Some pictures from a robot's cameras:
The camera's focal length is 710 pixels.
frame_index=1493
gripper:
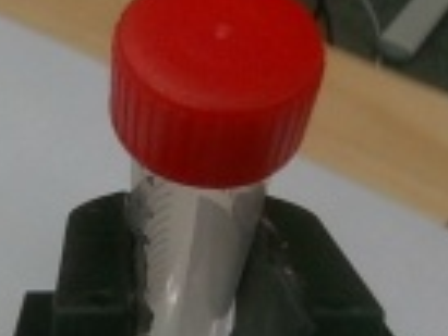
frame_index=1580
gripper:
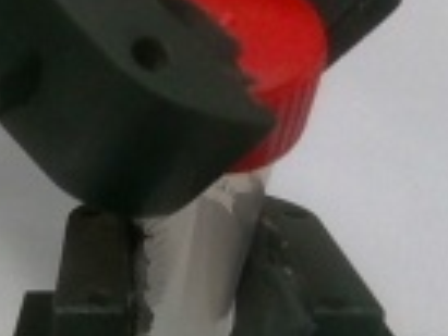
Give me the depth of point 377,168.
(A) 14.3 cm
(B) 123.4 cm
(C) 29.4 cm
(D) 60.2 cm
(C)
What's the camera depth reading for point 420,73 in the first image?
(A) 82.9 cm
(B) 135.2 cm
(B)
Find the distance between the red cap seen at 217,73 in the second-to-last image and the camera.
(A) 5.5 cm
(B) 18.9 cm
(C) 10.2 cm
(A)
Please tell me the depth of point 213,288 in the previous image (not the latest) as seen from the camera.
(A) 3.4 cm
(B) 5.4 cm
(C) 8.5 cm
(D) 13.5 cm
(C)
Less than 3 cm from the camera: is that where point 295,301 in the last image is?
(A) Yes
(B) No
(B)
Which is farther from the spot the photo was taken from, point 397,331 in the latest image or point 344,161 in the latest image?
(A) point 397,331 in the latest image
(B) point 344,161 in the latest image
(B)
